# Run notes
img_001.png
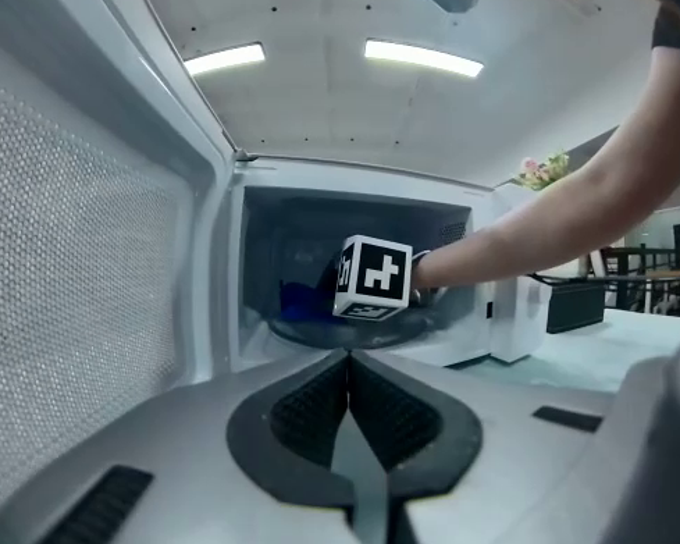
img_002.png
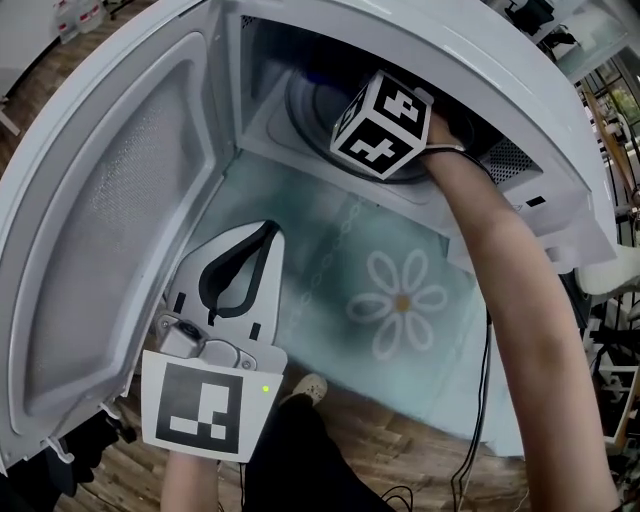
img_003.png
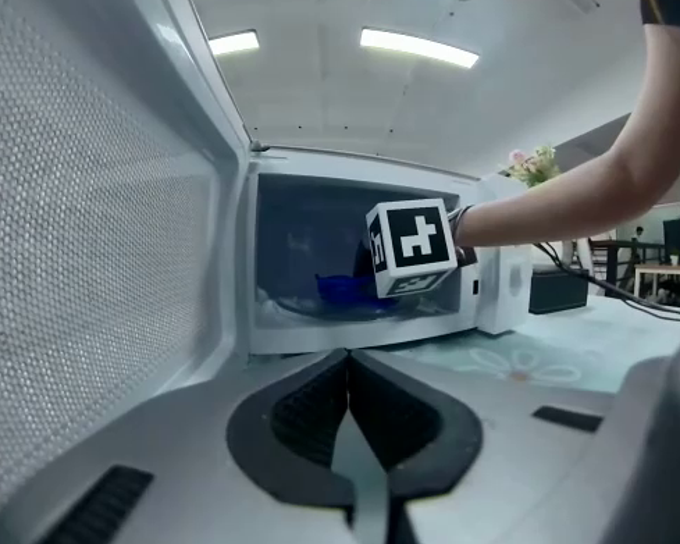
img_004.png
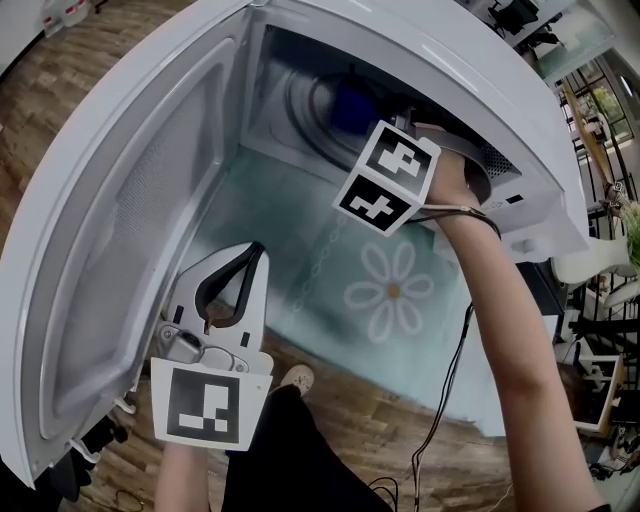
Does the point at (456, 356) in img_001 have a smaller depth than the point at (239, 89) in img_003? yes
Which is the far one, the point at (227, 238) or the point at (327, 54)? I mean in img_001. the point at (327, 54)
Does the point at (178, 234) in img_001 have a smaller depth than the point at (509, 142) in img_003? yes
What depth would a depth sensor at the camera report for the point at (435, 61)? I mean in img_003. 204.5 centimetres
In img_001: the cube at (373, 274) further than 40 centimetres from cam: no
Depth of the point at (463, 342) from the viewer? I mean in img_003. 29.5 centimetres
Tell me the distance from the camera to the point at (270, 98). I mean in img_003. 310.9 centimetres
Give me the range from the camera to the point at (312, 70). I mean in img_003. 246.8 centimetres
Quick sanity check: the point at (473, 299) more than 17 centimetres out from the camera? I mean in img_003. yes
